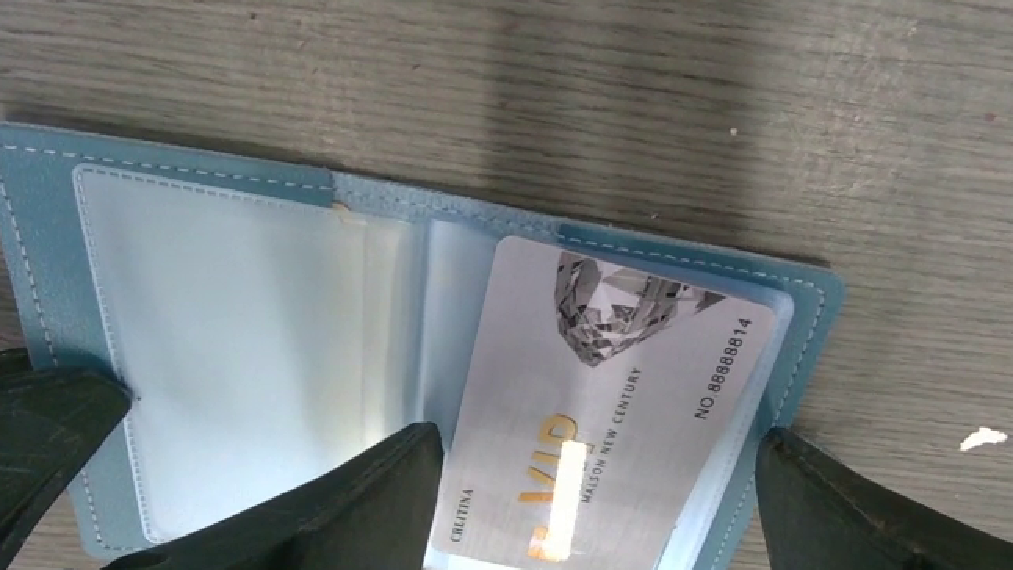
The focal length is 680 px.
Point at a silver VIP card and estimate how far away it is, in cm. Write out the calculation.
Position in the image: (617, 351)
Edges: (465, 391), (709, 449)
Span in pixels = √((709 - 465)² + (449 - 391)²) = 251 px
Actual span ≈ 5.5 cm
Distance = focal length · actual span / span in pixels = 680 · 5.5 / 251 = 14.9 cm
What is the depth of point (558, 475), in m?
0.154
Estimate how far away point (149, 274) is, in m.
0.131
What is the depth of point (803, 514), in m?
0.114
